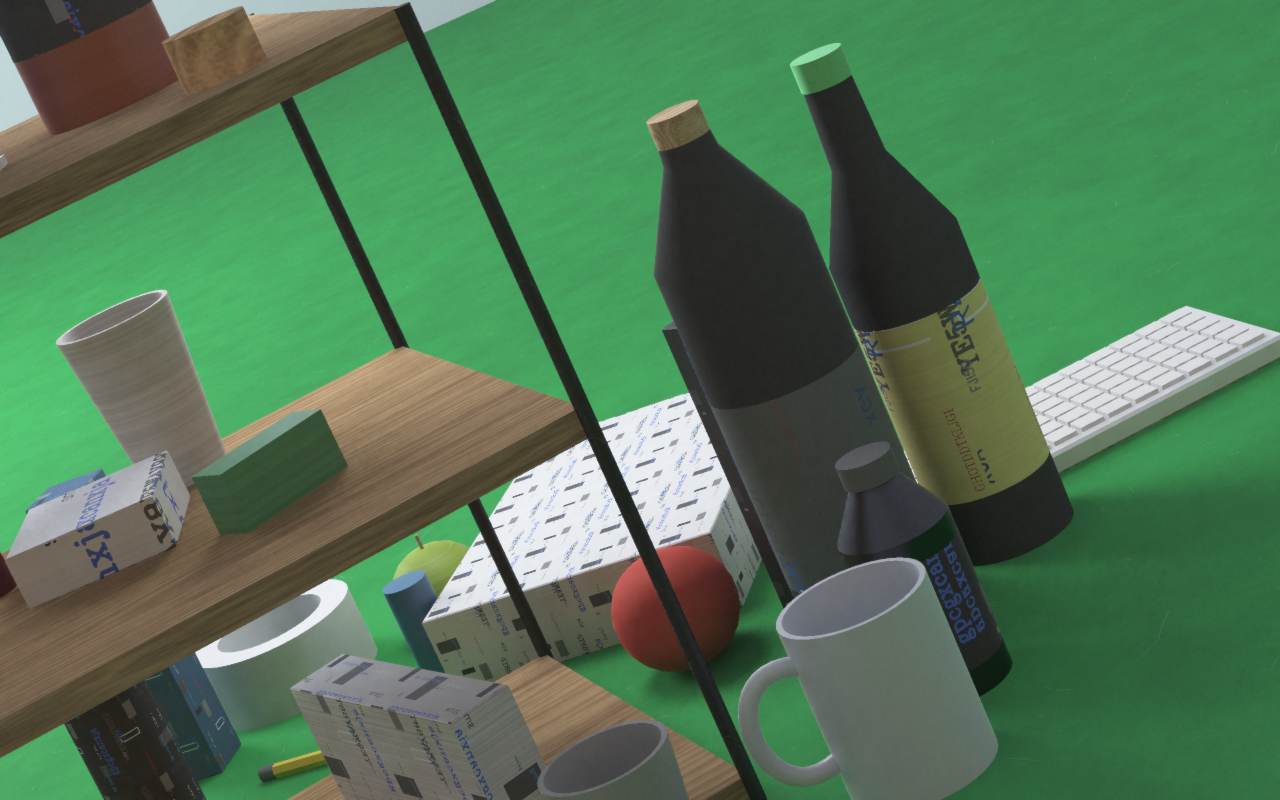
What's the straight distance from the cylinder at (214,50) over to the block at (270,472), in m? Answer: 0.22
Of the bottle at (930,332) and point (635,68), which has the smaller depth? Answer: bottle at (930,332)
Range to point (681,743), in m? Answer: 1.45
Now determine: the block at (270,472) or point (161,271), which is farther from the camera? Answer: point (161,271)
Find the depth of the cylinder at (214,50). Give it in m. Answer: 1.27
